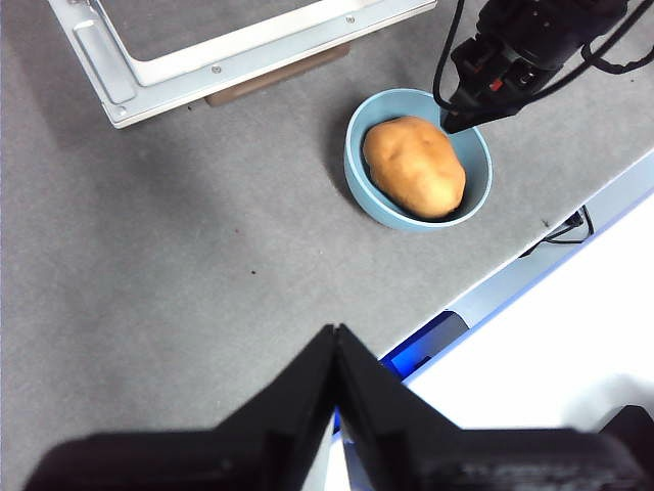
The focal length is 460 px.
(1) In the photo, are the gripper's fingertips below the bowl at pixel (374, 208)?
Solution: Yes
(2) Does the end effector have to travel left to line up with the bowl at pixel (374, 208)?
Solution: No
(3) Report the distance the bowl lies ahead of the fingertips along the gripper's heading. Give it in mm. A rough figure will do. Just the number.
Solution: 252
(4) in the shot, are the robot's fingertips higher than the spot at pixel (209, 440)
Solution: Yes
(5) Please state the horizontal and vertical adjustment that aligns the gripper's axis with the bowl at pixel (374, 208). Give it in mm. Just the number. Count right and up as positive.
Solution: [31, -30]
